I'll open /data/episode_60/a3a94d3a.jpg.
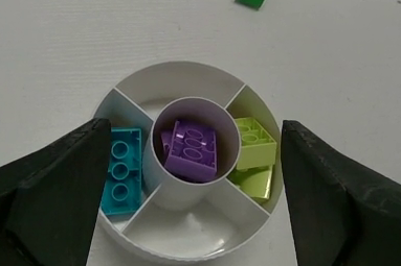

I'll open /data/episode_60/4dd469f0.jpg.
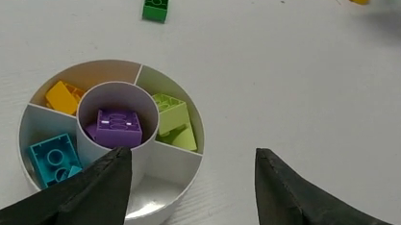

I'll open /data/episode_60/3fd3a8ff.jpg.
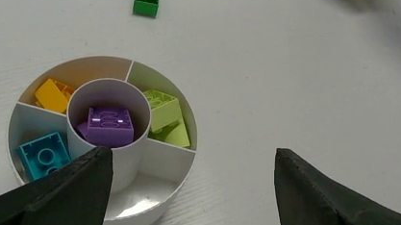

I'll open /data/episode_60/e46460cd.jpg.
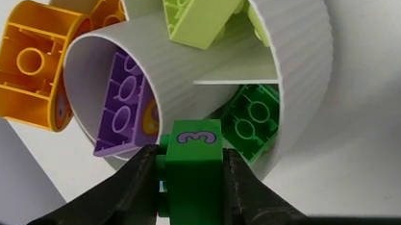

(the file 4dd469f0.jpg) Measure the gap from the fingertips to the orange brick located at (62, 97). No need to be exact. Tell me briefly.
20 cm, roughly.
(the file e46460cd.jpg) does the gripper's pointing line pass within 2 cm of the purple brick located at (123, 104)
nope
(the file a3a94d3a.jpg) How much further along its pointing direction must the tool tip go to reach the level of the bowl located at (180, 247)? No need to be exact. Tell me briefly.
Estimated 3 cm.
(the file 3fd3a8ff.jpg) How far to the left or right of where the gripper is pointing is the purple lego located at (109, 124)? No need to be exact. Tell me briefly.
7 cm to the left.
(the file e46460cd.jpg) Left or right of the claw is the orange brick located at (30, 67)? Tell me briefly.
The orange brick located at (30, 67)? left.
